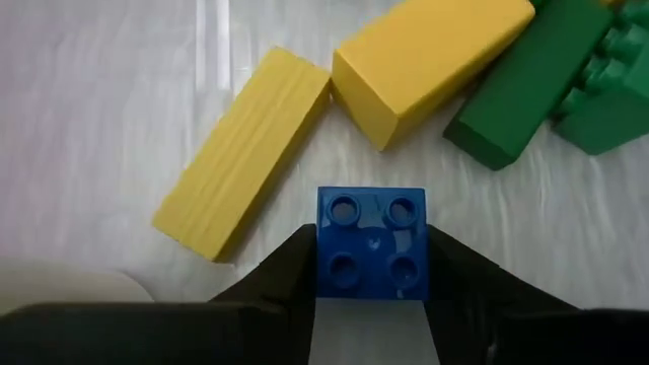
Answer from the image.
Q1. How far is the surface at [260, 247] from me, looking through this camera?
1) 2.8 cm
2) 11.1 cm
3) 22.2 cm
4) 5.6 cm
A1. 2)

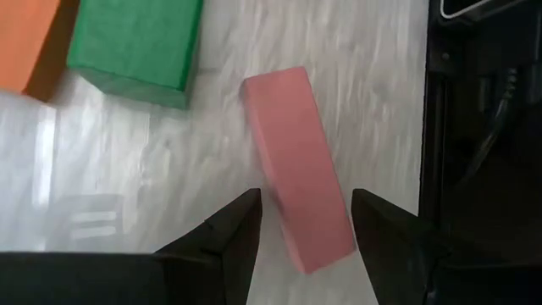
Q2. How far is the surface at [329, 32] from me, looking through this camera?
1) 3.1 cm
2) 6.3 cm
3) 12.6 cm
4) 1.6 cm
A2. 3)

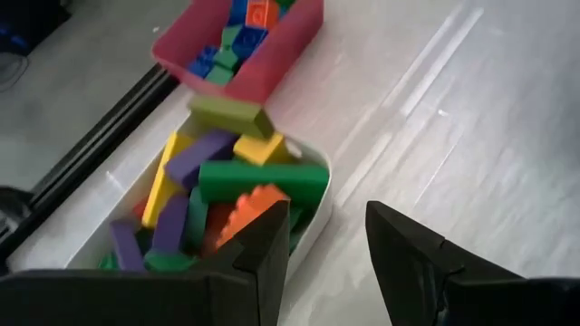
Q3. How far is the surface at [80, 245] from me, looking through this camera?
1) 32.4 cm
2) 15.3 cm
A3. 1)

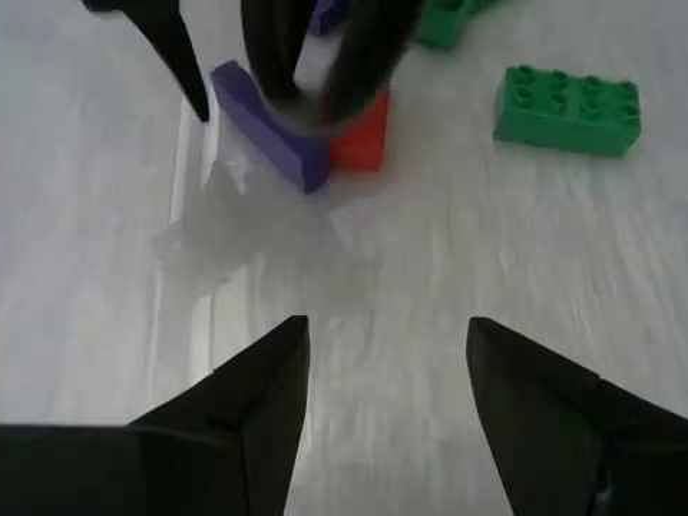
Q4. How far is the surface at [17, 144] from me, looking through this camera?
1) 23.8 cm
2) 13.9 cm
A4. 1)

